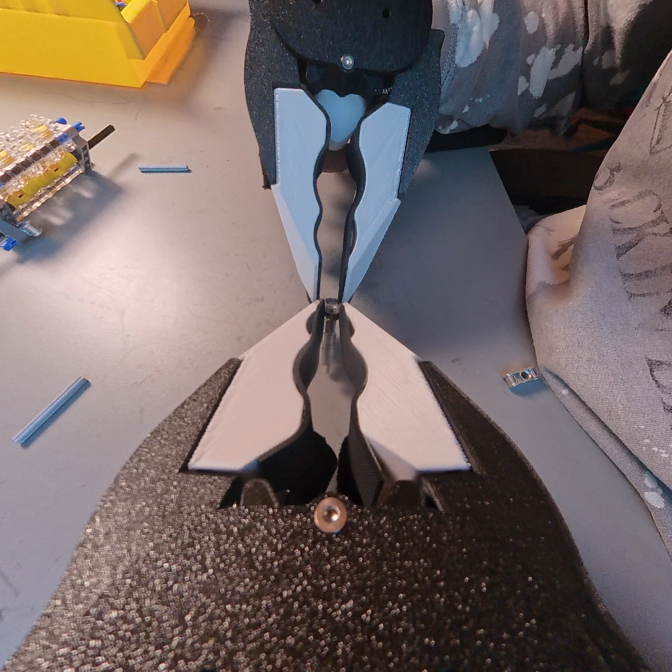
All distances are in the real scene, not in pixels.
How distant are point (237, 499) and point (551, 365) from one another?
191 millimetres

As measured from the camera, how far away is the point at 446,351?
7.46 inches

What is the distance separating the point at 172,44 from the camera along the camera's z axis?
13.06 inches

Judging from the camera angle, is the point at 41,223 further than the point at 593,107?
No

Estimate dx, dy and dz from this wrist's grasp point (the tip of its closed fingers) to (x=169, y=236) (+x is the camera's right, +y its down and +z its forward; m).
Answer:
(-0.126, -0.061, 0.061)

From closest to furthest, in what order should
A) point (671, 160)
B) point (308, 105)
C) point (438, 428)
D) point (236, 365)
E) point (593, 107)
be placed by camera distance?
point (438, 428), point (236, 365), point (308, 105), point (671, 160), point (593, 107)

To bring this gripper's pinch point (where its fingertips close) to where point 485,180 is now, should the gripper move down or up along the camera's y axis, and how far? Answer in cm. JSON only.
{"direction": "up", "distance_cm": 13.7}

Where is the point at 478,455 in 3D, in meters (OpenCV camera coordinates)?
(0.034, 0.028, 0.067)

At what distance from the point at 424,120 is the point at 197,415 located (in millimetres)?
165

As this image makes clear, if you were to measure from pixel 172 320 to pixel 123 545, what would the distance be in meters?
0.16

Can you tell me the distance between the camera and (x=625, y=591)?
0.453 ft

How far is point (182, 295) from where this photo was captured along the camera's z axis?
0.19 metres

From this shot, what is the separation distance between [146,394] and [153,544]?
5.30 inches

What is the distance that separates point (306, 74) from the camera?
132 mm

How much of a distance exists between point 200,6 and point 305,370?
586 mm

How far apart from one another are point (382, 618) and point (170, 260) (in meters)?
0.23

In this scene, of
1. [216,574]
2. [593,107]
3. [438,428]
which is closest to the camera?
[216,574]

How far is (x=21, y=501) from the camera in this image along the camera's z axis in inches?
5.33

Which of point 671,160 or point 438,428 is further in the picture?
point 671,160

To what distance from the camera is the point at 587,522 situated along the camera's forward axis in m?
0.15

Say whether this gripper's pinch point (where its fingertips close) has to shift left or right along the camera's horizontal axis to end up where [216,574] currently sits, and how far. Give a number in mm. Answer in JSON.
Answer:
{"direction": "left", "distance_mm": 19}

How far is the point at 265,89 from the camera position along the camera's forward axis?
0.427ft

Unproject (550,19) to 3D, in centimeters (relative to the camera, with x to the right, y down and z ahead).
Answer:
(16.3, -24.1, 21.4)

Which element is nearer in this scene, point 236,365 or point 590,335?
point 236,365

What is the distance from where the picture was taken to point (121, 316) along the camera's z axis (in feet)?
0.60

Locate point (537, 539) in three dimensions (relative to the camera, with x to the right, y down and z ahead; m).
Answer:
(0.038, 0.038, 0.052)

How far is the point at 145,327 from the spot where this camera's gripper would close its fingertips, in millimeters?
125
